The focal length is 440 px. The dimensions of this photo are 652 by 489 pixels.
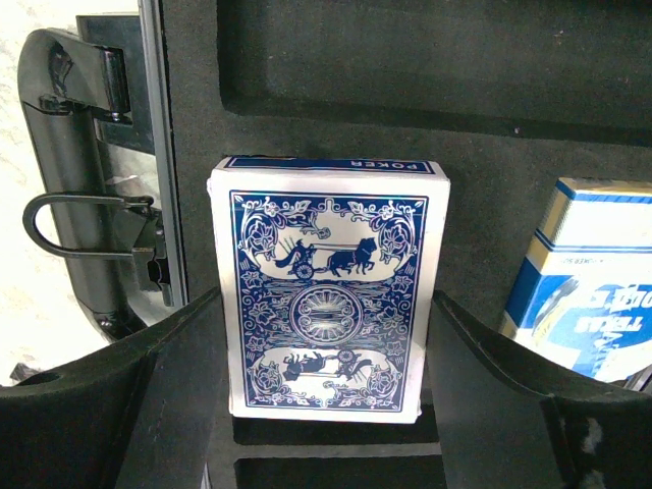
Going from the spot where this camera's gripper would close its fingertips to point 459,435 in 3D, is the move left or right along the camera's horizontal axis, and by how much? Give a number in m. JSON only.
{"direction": "right", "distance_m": 0.030}

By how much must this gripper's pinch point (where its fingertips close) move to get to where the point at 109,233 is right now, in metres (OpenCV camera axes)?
(-0.087, -0.022, 0.030)

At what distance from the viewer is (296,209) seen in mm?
118

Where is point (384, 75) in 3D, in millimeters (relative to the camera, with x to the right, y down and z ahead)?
(19, -54, 140)

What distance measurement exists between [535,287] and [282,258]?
9.2 centimetres

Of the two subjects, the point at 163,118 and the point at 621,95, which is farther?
the point at 621,95

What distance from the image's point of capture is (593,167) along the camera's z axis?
5.45 inches

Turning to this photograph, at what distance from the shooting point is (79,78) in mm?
133

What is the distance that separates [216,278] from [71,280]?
0.291 feet

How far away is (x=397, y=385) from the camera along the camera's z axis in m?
0.146

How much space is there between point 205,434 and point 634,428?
0.103 m

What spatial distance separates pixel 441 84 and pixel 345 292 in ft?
0.244

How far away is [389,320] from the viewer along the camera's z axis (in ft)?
0.441

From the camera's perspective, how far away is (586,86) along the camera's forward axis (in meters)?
0.145

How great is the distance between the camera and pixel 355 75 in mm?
139

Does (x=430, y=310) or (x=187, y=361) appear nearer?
(x=187, y=361)

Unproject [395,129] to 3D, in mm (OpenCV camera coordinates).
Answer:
(20, -33, 128)

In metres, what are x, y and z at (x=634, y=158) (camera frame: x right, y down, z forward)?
(0.100, -0.028, 0.138)

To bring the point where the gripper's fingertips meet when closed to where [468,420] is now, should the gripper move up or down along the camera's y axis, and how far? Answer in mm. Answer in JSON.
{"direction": "down", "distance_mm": 19}

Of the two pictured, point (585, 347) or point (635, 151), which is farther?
point (585, 347)

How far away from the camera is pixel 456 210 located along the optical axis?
5.64 inches

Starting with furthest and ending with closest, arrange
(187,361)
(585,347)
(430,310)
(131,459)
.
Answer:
1. (585,347)
2. (430,310)
3. (187,361)
4. (131,459)

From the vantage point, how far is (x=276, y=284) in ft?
0.426

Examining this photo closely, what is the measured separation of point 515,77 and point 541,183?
3.6cm

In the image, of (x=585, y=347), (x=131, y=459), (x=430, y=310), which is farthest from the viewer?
(x=585, y=347)

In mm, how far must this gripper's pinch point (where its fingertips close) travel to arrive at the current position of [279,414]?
44
